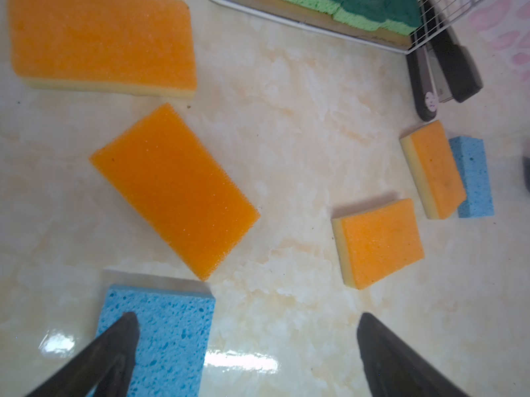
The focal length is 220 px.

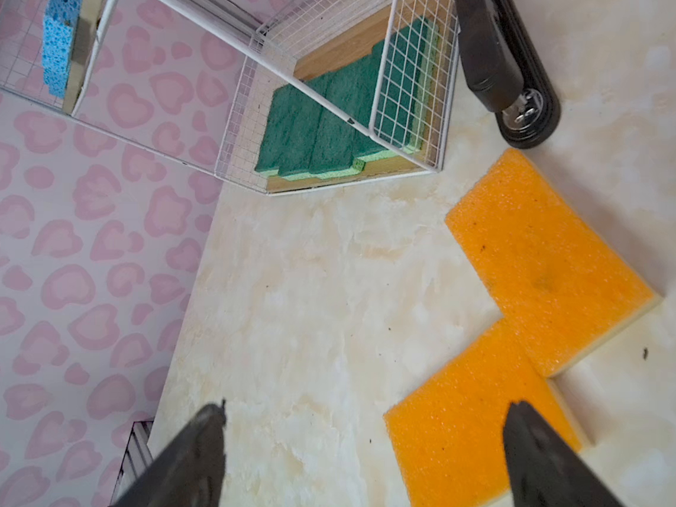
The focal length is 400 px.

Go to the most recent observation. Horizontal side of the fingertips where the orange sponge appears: right
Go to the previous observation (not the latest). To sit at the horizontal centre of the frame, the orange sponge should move right.
